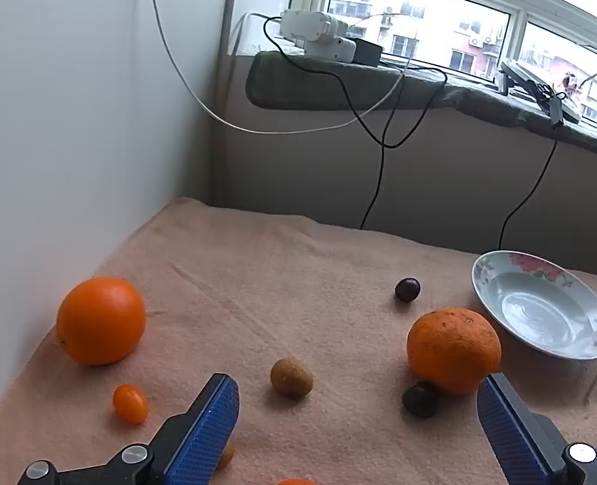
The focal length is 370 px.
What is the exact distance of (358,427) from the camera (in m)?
0.223

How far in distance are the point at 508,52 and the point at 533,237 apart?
35.45 inches

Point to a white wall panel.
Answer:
(32,118)

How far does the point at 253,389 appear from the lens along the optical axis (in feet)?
0.809

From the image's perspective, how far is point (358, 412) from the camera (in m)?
0.235

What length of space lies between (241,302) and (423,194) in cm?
35.9

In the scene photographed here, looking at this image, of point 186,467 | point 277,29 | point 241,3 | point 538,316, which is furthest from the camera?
point 277,29

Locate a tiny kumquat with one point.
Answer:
(129, 403)

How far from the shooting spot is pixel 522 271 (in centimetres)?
37.9

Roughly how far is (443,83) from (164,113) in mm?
388

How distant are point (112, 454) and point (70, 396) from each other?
0.061 meters

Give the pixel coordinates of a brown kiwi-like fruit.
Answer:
(293, 376)

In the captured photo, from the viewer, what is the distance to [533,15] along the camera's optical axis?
0.927m

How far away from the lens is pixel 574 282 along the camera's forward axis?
1.158ft

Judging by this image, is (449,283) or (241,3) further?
(241,3)

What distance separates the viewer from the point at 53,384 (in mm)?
221

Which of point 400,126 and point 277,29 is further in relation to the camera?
point 277,29

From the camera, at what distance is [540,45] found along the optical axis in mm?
1007

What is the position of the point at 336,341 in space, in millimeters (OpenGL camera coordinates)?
(30, -81, -296)

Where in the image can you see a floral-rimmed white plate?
(596, 312)

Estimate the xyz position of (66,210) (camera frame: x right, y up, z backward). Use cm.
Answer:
(-19.7, 3.1, -26.9)
